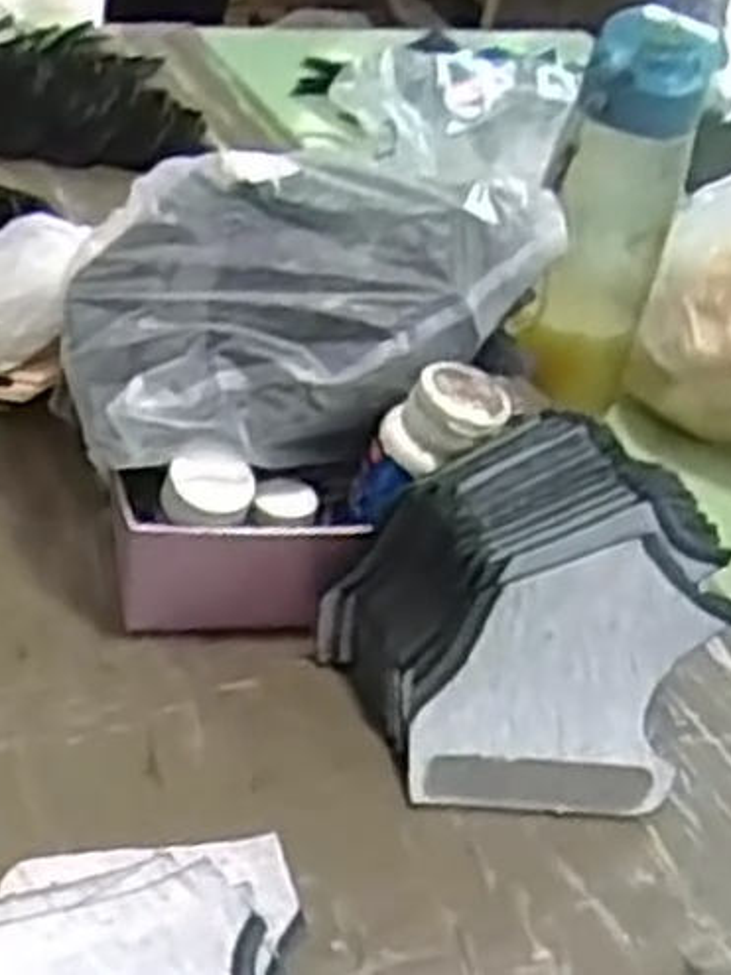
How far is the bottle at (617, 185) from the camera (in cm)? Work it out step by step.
Opposite edges: (671, 10), (555, 406)
True span ≈ 22.6 cm
Span in pixels = √((671 - 555)² + (406 - 10)²) = 413 px
Focal length ≈ 1480 px
Distance from the camera = focal length × true span / span in pixels = 1480 × 22.6 / 413 = 81.0 cm
